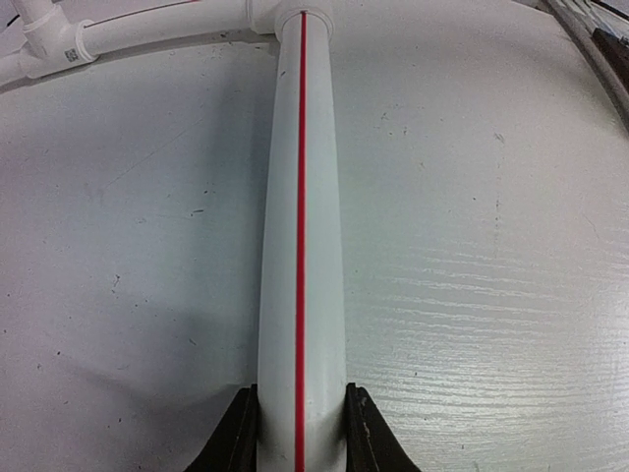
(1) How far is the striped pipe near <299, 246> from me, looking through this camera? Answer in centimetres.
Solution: 9.7 cm
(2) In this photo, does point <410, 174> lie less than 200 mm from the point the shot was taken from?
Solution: Yes
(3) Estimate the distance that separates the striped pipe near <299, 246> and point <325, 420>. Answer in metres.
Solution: 0.049 m
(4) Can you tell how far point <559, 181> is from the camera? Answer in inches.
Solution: 5.4 in
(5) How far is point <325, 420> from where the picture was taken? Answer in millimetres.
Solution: 75 mm
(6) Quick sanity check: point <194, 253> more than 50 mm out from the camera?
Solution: Yes
